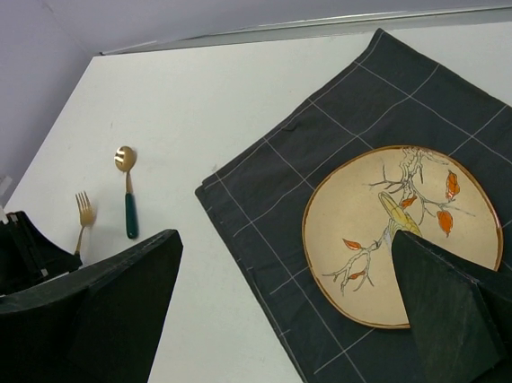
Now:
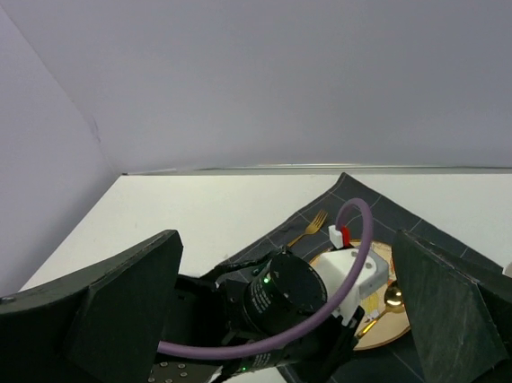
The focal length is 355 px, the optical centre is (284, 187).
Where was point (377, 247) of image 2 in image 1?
[427, 157]
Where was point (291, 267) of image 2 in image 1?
moved
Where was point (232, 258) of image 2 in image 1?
[220, 172]
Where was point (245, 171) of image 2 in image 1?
[242, 37]
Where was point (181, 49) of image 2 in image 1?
out of view
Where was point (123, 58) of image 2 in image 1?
out of view
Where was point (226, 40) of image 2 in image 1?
out of view
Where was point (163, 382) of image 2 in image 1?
out of view
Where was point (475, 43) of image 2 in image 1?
out of view
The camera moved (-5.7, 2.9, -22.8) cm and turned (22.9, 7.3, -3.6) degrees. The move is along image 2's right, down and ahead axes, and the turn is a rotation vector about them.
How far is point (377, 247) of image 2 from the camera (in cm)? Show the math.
In image 1: (427, 157)
Lens distortion: small
Corrected for the turn = (427, 157) rotated by (-22.9, -7.3, 3.6) degrees = (379, 309)
Parallax in y = 309 - 247 = 62 px
Pixels from centre = 309 - 187 = 122 px
Depth = (focal length * move down - pixels from centre * move ahead) / parallax = (355 * 2.9 - 122 * (-22.8)) / 62 = (1029.5 - (-2781.6)) / 62 = 3811.1 / 62 = 61.5 cm
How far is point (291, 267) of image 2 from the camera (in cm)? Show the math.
In image 1: it moved, so can't triangulate
Estimated depth ≈ 29.2 cm
